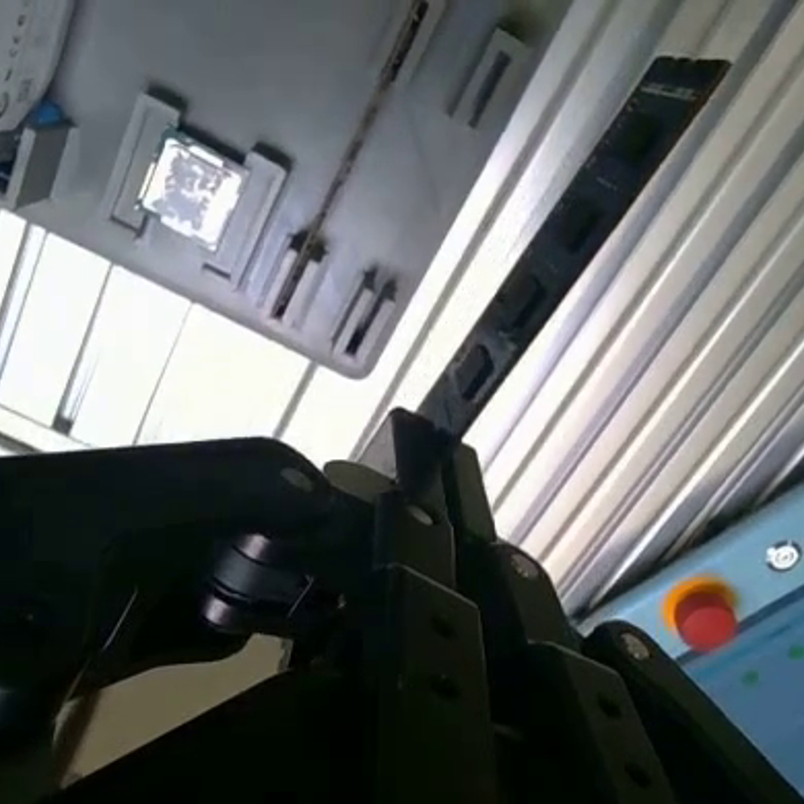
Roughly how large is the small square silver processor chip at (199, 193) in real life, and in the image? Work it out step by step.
Real span ~ 3.6 cm
Edges: (150, 167), (231, 210)
Span in the image = sqrt((231 - 150)**2 + (210 - 167)**2) = 92 px
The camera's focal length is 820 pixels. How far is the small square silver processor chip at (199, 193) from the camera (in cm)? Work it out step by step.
Depth = focal length * real span / span in the image = 820 * 3.6 / 92 = 32.1 cm
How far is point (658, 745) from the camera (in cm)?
10.3
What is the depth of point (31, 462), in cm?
8.9
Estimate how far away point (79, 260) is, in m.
0.368
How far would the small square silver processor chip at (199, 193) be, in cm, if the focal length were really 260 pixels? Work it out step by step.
Depth = focal length * real span / span in the image = 260 * 3.6 / 92 = 10.2 cm
